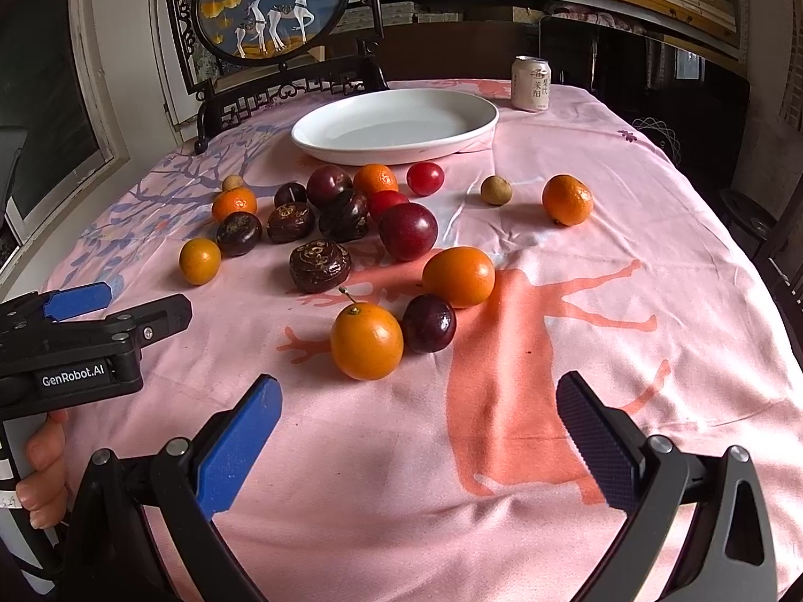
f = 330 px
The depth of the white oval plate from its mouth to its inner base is 1.2 in.
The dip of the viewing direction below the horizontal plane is 49°.
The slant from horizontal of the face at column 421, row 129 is 1°.
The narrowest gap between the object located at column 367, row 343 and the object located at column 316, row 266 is 2.2 in.
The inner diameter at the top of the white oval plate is 9.7 in.
